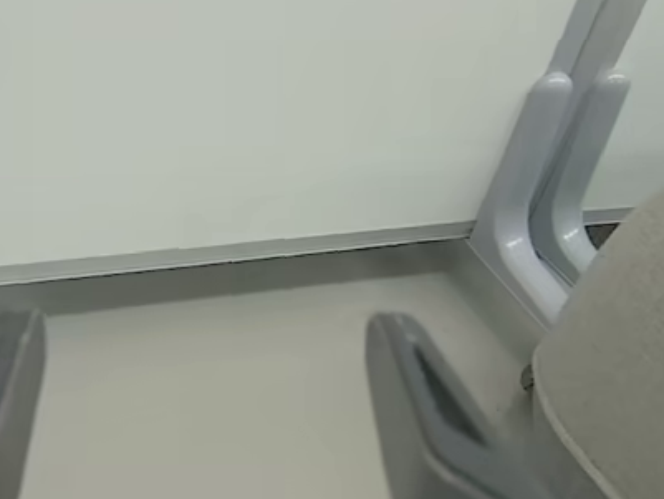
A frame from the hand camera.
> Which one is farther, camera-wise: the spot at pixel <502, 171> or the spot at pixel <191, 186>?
The spot at pixel <502, 171>.
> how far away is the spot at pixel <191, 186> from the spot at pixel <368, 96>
Roughly 15.8 centimetres.
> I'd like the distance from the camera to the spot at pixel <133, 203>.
Roughly 62.8 centimetres.
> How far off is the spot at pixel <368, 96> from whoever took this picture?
Roughly 66.9 centimetres.
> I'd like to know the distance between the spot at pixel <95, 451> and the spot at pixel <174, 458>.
Roughly 6.1 centimetres.
